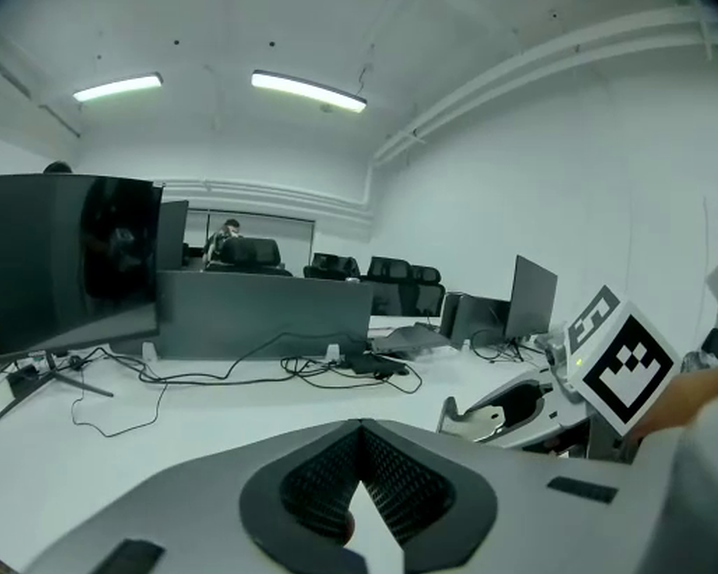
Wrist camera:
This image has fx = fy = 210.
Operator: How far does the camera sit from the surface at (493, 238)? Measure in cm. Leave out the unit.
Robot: 173.9
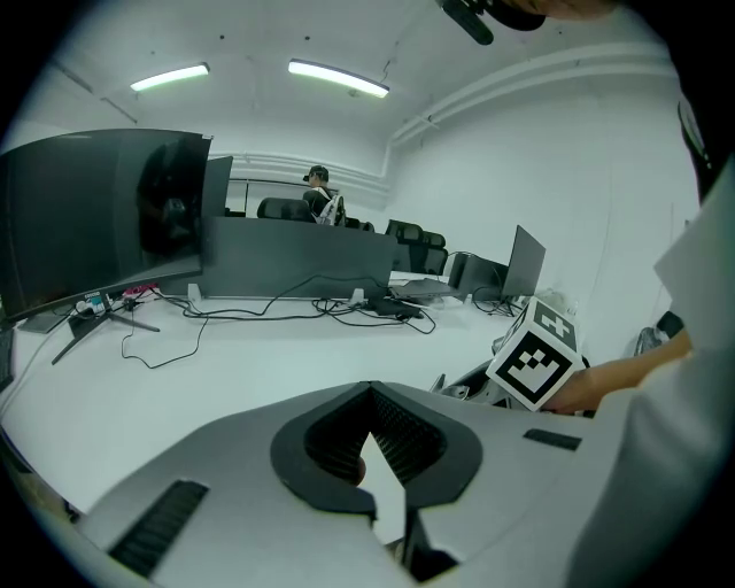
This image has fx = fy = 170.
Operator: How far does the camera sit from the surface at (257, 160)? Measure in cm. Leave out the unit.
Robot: 218.1
